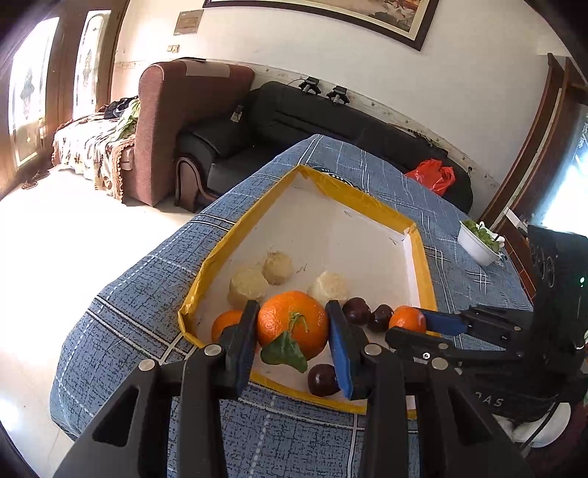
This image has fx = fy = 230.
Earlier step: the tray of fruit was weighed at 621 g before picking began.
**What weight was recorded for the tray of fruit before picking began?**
621 g

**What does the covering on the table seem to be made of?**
Woven fabric

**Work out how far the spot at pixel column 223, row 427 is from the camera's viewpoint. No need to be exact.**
Around 0.11 m

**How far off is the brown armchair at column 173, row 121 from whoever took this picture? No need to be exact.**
Around 0.96 m

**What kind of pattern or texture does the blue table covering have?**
Thin, pale streaky lines

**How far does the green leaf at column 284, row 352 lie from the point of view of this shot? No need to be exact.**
Around 0.10 m

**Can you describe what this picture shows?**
A black robot gripper holds an orange fruit with a green leaf over a yellow-rimmed tray of round fruit on a cloth-covered table, with a black sofa and a brown armchair behind.

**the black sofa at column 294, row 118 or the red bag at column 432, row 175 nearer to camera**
The red bag

